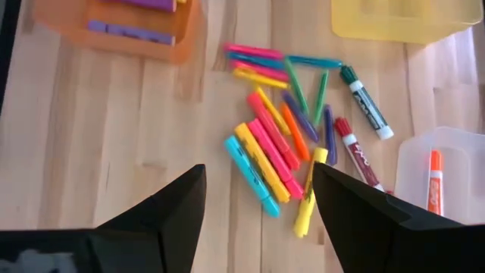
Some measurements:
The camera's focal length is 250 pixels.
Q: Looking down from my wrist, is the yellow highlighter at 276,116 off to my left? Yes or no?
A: No
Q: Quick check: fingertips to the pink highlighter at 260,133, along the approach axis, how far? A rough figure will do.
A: 22 cm
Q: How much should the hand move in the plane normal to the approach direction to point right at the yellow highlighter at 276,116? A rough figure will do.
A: 4 cm to the right / 4 cm down
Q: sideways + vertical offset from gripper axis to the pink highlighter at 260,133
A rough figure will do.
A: 2 cm to the right / 6 cm down
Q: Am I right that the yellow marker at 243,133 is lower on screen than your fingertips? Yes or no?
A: No
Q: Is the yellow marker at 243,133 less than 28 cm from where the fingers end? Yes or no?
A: Yes
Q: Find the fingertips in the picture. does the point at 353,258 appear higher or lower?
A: Lower
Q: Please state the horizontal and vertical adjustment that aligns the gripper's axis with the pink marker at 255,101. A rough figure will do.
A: 1 cm to the right / 2 cm down
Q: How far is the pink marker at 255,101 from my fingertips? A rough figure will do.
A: 24 cm
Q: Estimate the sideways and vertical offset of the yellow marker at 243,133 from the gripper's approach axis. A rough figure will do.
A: 1 cm to the left / 6 cm down
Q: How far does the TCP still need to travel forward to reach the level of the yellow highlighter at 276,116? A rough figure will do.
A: 24 cm
